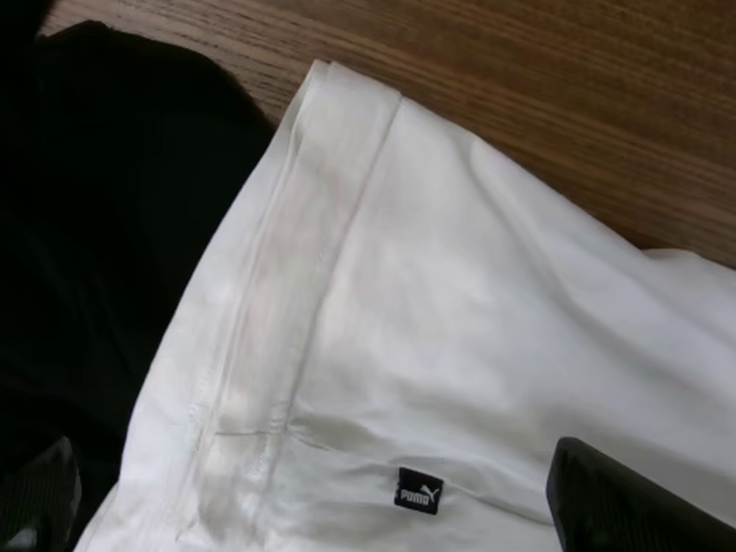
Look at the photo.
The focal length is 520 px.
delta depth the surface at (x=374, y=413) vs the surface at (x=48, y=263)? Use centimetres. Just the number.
3.0
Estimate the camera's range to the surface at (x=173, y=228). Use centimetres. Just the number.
16.9
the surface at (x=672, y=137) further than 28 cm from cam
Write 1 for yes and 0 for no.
0
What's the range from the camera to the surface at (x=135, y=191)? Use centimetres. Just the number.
16.5
